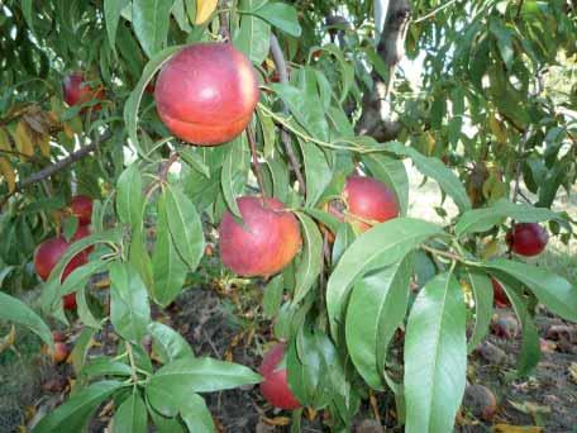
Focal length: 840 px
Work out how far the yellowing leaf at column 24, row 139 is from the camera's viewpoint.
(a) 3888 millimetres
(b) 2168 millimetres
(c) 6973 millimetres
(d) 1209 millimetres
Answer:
(d)
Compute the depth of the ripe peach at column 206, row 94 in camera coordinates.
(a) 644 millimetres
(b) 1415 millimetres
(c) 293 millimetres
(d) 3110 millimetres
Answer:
(a)
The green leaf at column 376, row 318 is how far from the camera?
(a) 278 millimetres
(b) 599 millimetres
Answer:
(b)
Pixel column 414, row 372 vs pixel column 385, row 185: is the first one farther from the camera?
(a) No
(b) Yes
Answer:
(a)
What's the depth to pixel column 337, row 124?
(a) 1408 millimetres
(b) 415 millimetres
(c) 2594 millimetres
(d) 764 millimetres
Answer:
(d)
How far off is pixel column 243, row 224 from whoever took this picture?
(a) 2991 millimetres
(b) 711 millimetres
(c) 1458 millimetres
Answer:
(b)
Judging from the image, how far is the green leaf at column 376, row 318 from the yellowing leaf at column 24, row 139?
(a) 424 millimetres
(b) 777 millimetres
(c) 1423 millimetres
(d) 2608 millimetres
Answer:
(b)
